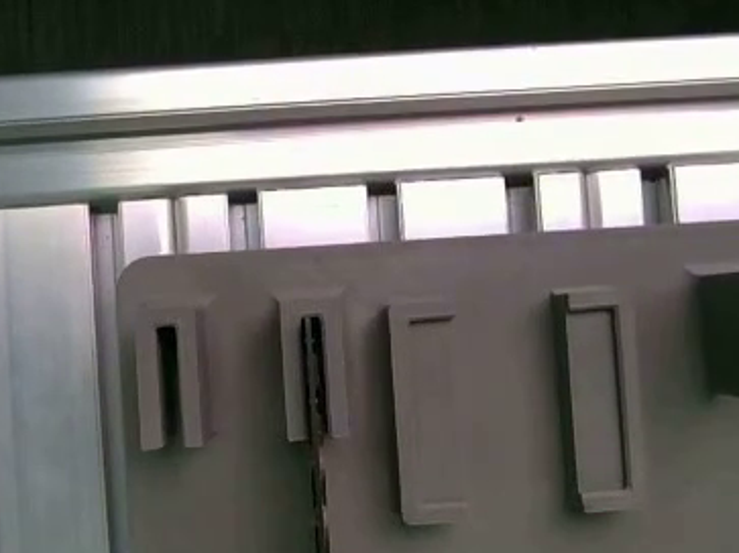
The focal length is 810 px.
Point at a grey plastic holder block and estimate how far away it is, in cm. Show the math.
Pixel: (599, 387)
Endpoints: (592, 289), (605, 510)
Size in pixels = sqrt((605 - 592)**2 + (510 - 289)**2) = 221 px
Real size ~ 5.8 cm
Depth = focal length * real size / size in pixels = 810 * 5.8 / 221 = 21.3 cm
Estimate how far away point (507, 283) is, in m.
0.22
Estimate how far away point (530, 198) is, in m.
0.23
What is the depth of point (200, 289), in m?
0.22
